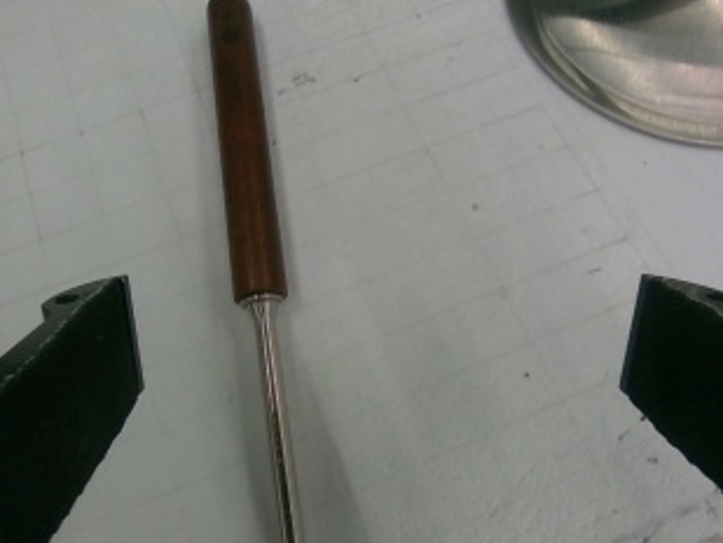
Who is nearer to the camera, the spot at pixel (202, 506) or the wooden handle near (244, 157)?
spot at pixel (202, 506)

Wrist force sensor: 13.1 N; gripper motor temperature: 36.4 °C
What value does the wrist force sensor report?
13.1 N

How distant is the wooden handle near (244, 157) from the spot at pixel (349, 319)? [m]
0.065

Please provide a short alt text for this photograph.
A utensil with a brown handle and a thin metal shaft lies on a white surface marked with faint lines, between two black gripper fingers.

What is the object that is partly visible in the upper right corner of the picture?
It is a shiny, silver-coloured object with a rounded rim.

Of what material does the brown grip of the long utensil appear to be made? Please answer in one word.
Wood

